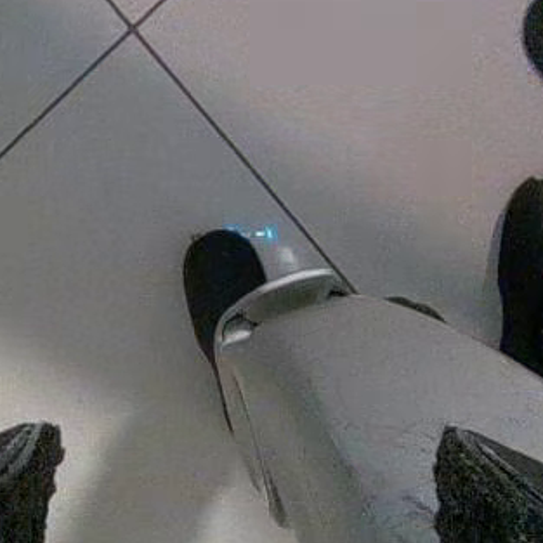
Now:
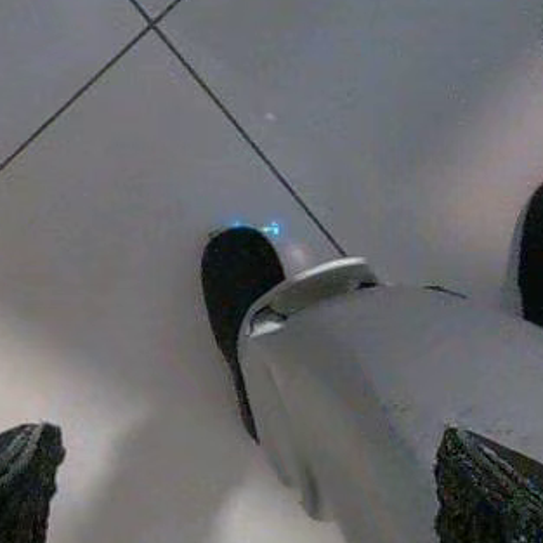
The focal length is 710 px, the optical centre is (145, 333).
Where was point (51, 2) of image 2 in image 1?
[32, 8]
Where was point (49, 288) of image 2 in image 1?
[33, 292]
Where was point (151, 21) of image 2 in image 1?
[132, 25]
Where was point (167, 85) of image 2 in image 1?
[148, 90]
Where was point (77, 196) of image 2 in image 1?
[60, 201]
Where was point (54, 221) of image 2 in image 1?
[38, 225]
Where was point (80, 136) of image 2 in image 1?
[63, 140]
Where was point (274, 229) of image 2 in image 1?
[261, 233]
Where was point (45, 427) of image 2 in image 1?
on the gripper
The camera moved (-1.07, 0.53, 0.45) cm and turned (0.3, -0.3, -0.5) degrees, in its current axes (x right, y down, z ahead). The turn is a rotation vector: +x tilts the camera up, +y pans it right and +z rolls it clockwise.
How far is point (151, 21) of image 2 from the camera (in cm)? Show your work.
Match in image 1: (132, 25)
Lens distortion: small
With the camera's turn undone = (132, 25) rotated by (-0.3, 0.3, 0.5) degrees = (138, 29)
Shift in x = 138 - 151 = -13 px
Pixels from centre = 138 - 145 = -7 px
Depth = (focal length * move right - pixels from centre * move ahead) / shift = (710 * (-1.07) - (-7) * 0.45) / (-13) = (-759.7 - (-3.15)) / (-13) = -756.55 / (-13) = 58.2 cm
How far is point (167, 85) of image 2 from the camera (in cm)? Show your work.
Match in image 1: (148, 90)
Lens distortion: small
With the camera's turn undone = (148, 90) rotated by (-0.3, 0.3, 0.5) degrees = (154, 94)
Shift in x = 154 - 167 = -13 px
Pixels from centre = 154 - 145 = 9 px
Depth = (focal length * move right - pixels from centre * move ahead) / shift = (710 * (-1.07) - 9 * 0.45) / (-13) = (-759.7 - 4.05) / (-13) = -763.75 / (-13) = 58.8 cm
